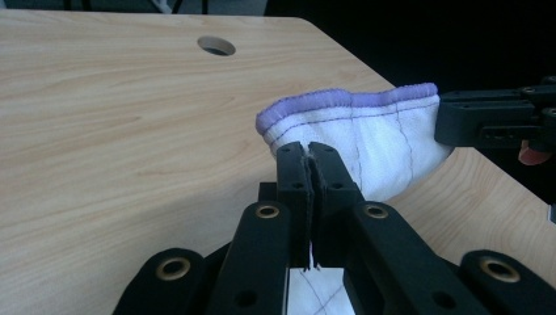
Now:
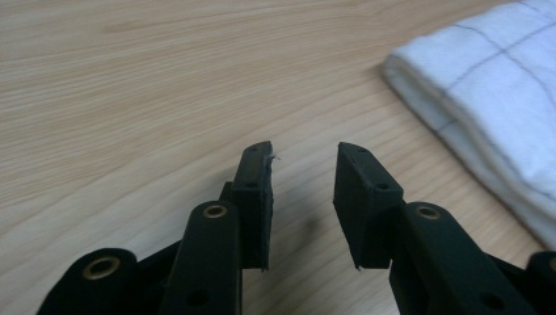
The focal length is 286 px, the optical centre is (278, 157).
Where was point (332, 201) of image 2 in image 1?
out of view
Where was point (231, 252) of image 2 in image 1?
on the gripper
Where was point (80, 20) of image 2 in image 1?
out of view
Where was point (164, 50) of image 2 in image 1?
out of view
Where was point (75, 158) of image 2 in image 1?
out of view
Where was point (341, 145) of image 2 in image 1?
on the gripper
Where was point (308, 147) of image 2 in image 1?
out of view
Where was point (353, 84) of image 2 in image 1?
hidden
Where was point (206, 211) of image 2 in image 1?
on the gripper
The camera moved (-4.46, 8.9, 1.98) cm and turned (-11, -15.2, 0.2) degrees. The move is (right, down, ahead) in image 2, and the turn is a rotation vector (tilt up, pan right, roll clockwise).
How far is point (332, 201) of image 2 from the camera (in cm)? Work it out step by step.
Match in image 1: out of view, so can't triangulate
Estimated depth ≈ 12.1 cm
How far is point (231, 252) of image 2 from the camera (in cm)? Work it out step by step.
Match in image 1: it moves with the camera, so can't triangulate
Estimated depth ≈ 5.8 cm
